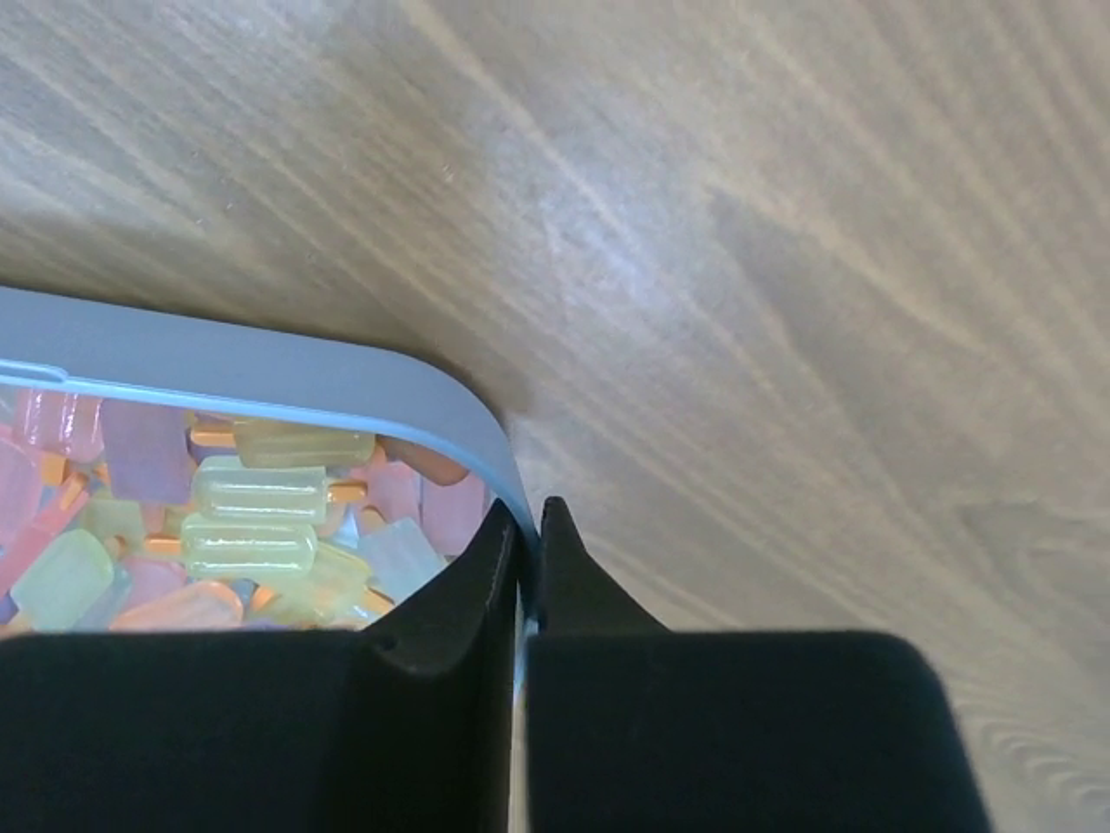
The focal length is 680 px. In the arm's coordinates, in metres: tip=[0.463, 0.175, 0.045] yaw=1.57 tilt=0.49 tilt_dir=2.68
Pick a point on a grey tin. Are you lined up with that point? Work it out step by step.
Grey tin: pixel (208, 356)
Going straight down, the gripper lands at: (511, 456)
Offset right in the picture: about -0.059 m
Offset up in the picture: about 0.039 m
Picture right, in the arm's axes = (cos(yaw), sin(yaw)) = (cos(1.57), sin(1.57)) = (0.001, 1.000)
Picture up, in the arm's axes = (-sin(yaw), cos(yaw)) = (-1.000, 0.001)
Move = offset right * picture right + offset up * picture up = -0.059 * (0.001, 1.000) + 0.039 * (-1.000, 0.001) = (-0.039, -0.059) m
New position = tip + move = (0.463, 0.175) + (-0.039, -0.059) = (0.424, 0.116) m
Length of the move = sqrt((-0.039)^2 + (-0.059)^2) = 0.071 m
Lined up (within 0.02 m)? 0.071 >= 0.02, so no
